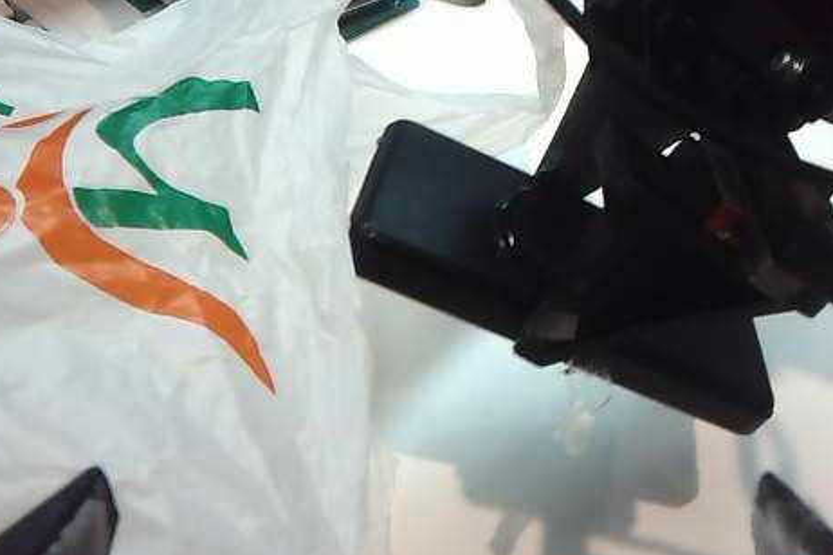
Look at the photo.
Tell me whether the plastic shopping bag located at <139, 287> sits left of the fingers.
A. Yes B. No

A

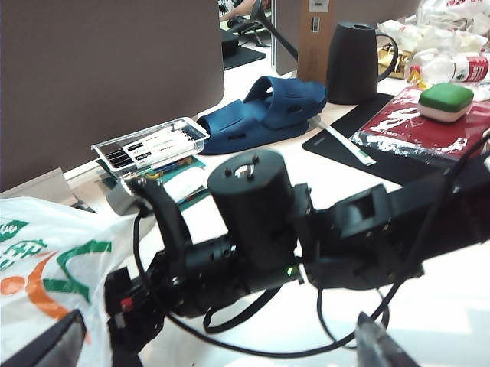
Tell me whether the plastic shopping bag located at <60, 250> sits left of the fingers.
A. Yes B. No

A

